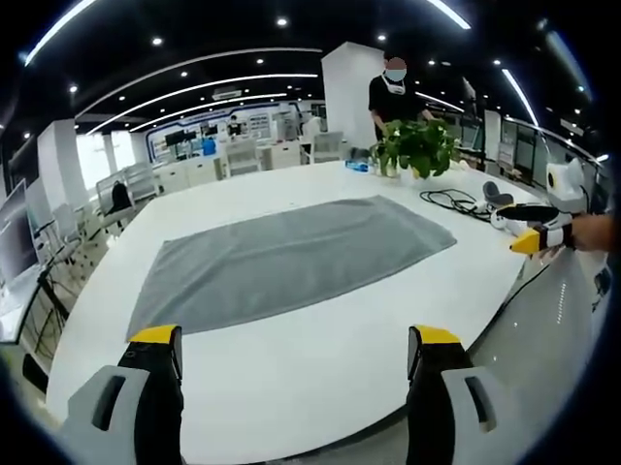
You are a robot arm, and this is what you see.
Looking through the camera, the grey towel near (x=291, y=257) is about 15.8 inches away.
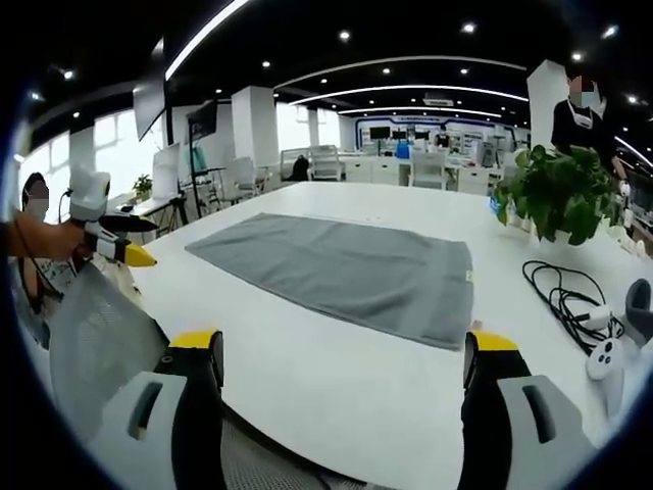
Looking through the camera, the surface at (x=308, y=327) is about 11.2 inches away.
